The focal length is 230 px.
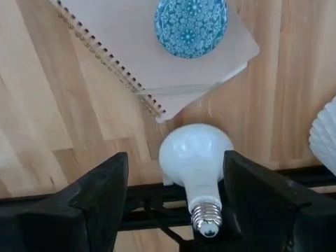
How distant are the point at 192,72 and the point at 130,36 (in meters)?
0.076

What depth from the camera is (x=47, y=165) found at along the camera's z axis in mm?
311

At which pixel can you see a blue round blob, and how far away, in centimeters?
(192,25), 18.5 centimeters

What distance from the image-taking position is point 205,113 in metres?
0.277

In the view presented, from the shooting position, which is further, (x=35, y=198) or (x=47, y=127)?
(x=35, y=198)

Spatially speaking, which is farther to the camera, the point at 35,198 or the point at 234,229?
the point at 35,198

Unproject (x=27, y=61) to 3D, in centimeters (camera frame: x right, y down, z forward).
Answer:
(-15.6, -7.1, 24.1)

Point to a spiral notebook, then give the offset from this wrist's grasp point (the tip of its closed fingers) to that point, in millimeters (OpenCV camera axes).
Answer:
(142,42), offset (-31, -104, 124)

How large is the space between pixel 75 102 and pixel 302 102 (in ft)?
0.869

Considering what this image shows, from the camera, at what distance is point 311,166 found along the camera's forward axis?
12.56 inches

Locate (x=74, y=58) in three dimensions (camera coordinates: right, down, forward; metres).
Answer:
(-0.101, -0.073, 0.241)

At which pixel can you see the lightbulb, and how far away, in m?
(194,162), 0.259 m

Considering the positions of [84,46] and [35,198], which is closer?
[84,46]

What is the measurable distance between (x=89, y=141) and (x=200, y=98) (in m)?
0.153

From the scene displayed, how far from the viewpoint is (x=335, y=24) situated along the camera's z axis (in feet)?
0.762

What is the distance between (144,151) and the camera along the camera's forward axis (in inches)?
11.93

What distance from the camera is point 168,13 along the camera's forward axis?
0.601 feet

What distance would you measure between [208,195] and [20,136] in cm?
24.7

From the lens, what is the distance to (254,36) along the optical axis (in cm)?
23.5

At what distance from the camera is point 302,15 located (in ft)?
0.745
